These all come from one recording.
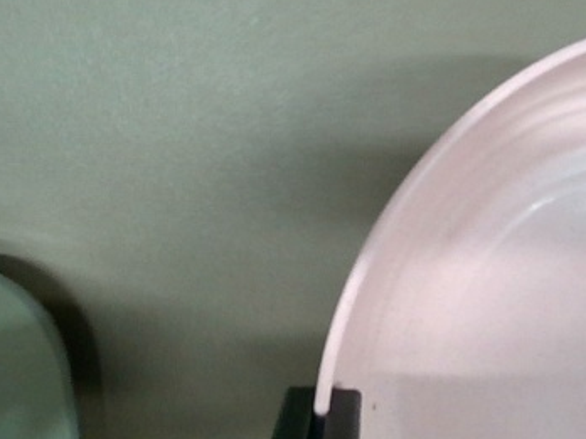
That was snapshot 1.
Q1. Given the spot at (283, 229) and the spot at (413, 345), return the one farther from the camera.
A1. spot at (283, 229)

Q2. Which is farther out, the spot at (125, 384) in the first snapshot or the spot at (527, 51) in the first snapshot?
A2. spot at (125, 384) in the first snapshot

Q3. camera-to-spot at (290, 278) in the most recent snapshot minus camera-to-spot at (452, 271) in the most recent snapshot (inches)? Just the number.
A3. 2.6

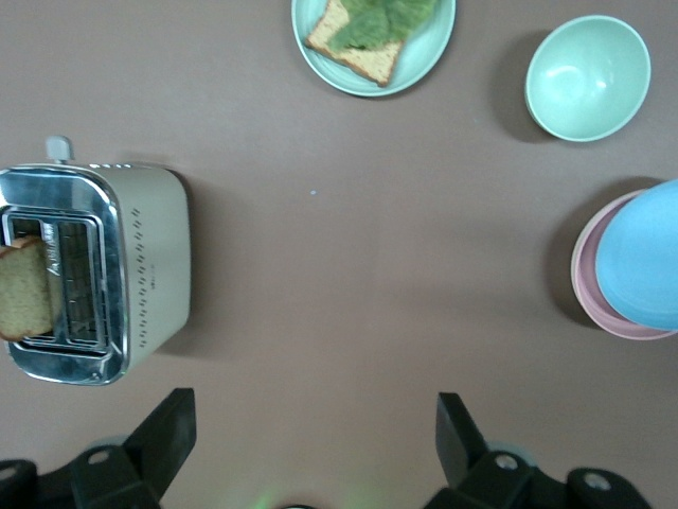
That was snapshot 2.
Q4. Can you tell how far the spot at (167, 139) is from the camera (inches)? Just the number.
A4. 22.7

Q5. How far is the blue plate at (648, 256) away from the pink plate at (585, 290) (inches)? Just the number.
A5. 3.2

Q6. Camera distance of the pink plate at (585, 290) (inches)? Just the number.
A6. 21.2

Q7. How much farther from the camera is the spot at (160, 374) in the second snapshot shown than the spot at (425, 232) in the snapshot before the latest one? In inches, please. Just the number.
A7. 19.2

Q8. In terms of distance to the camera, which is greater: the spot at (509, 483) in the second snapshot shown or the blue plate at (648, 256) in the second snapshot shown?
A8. blue plate at (648, 256) in the second snapshot shown

